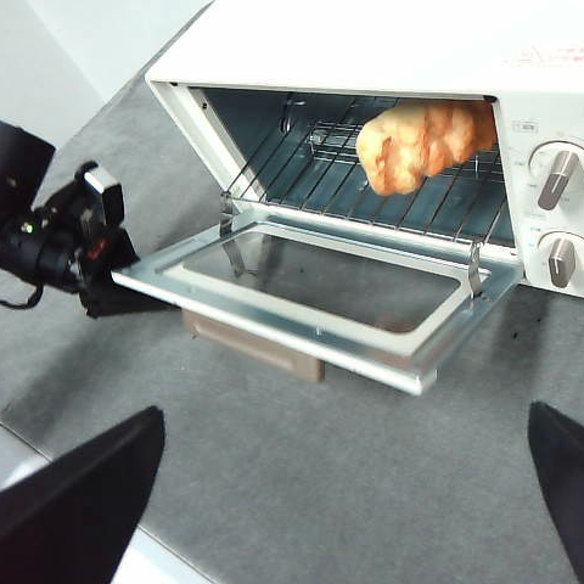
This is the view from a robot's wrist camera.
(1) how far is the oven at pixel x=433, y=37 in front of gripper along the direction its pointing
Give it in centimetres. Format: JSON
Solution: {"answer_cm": 25.8}
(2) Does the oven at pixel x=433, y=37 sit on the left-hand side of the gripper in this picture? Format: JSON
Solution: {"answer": false}
